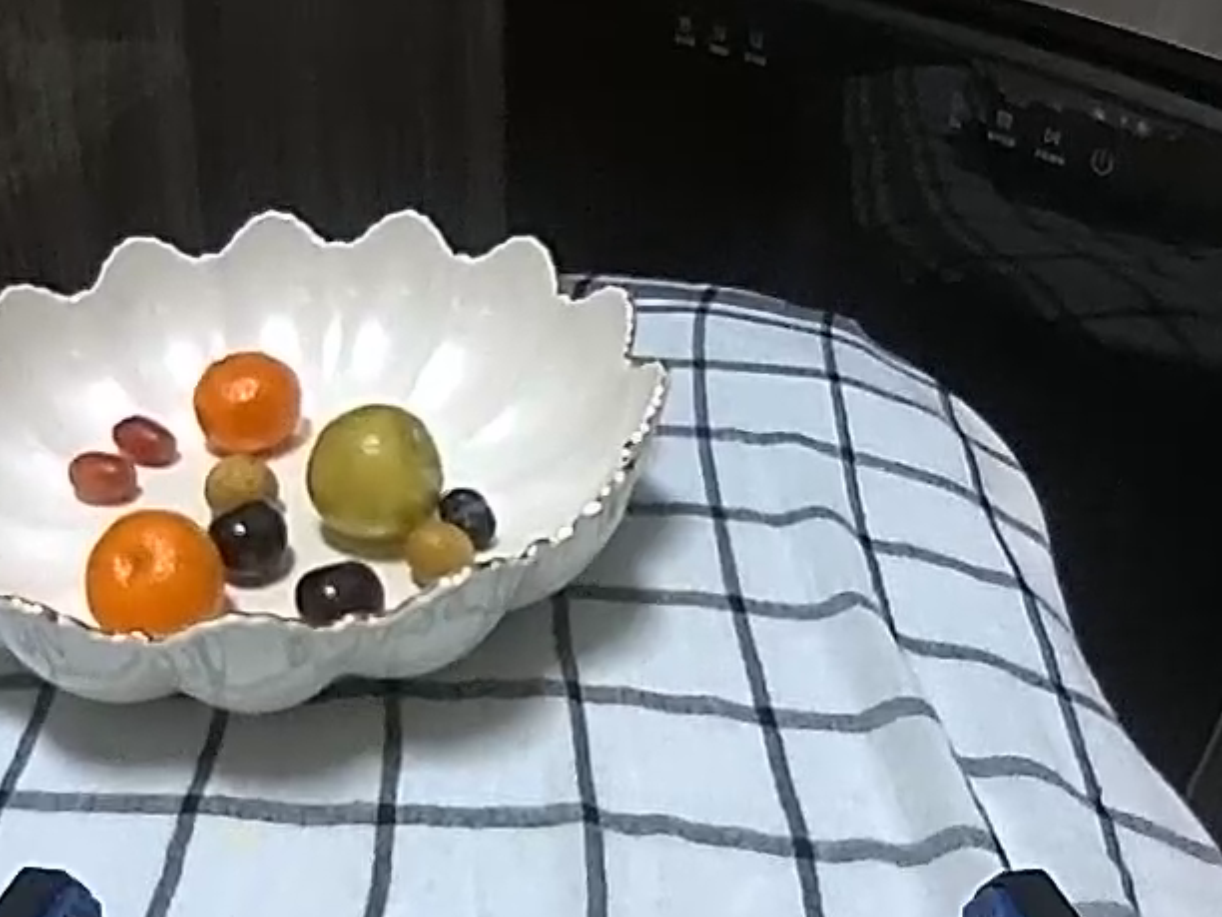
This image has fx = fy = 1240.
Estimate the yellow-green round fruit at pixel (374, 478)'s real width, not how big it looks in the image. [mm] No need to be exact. roughly 47 mm
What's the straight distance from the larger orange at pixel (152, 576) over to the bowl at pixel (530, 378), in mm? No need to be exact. roughly 181 mm
